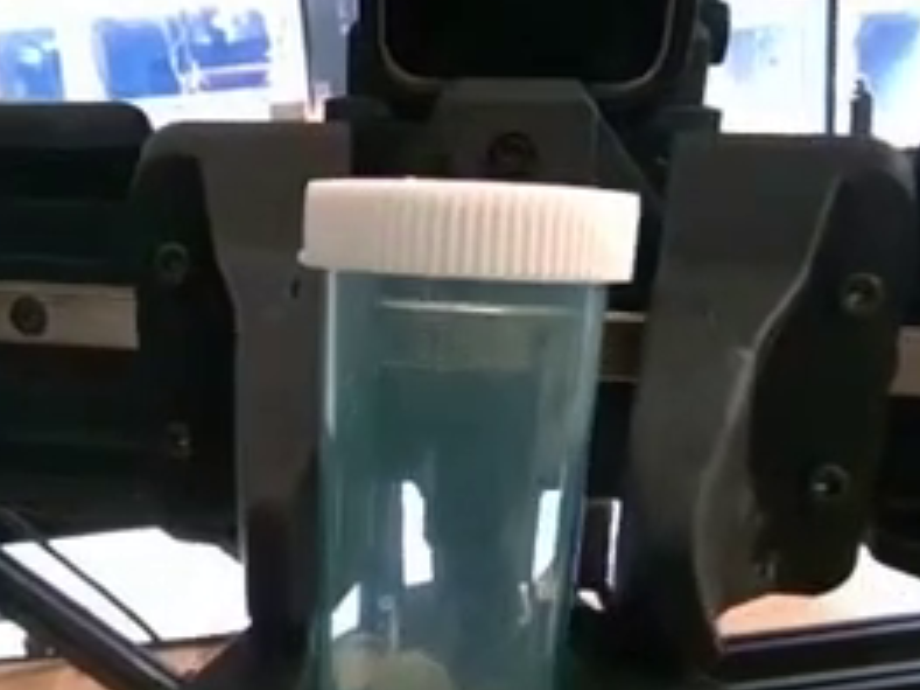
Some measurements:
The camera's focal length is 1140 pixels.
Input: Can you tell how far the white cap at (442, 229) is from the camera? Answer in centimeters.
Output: 8.4 cm
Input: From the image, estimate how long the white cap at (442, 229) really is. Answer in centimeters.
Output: 2.6 cm
